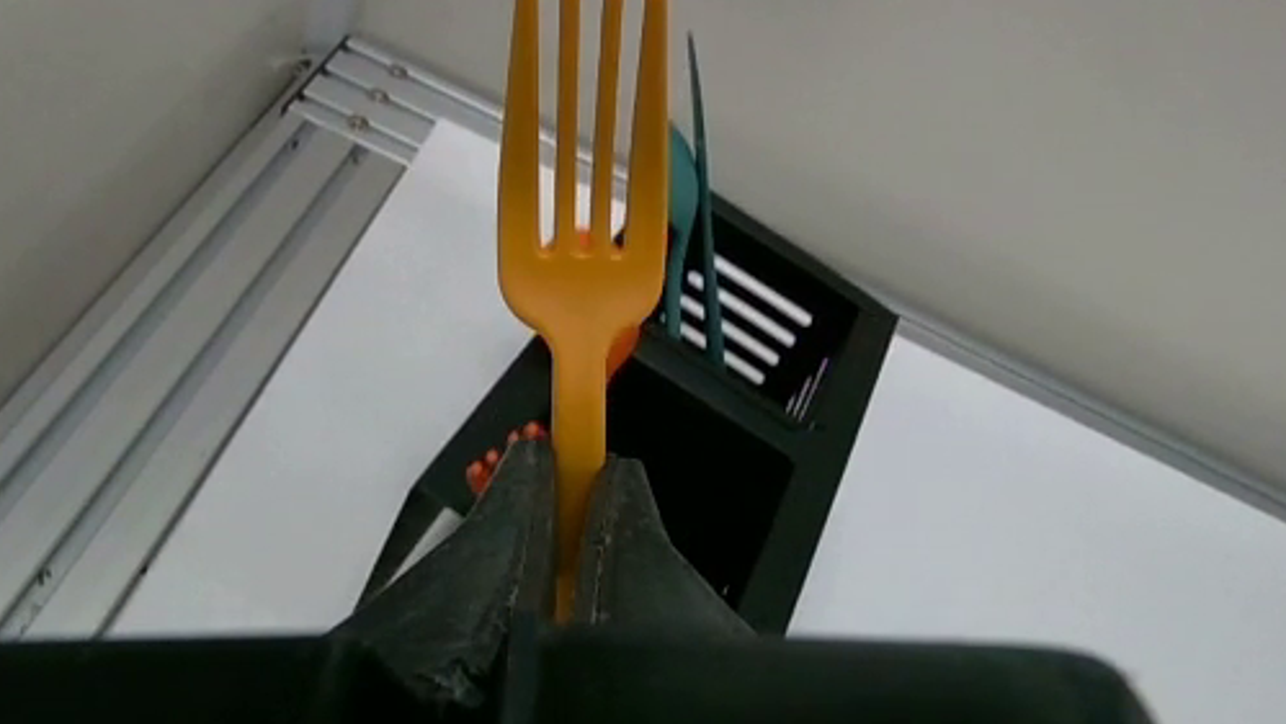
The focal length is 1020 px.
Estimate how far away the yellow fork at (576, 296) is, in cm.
13.8
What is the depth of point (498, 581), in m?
0.096
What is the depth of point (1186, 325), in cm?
62.1
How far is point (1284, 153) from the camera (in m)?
0.532
